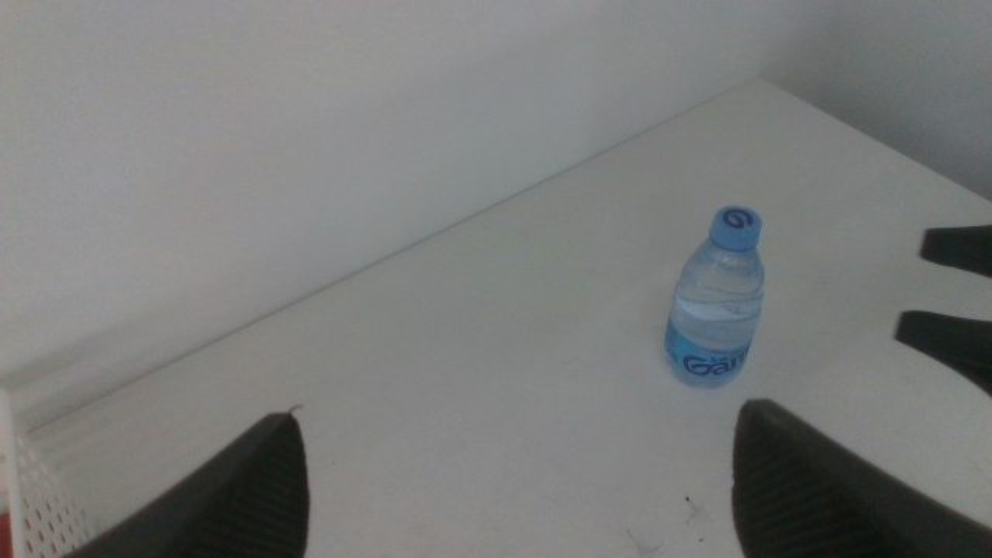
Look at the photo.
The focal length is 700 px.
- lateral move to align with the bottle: 15.2 cm right
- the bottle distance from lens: 49.9 cm
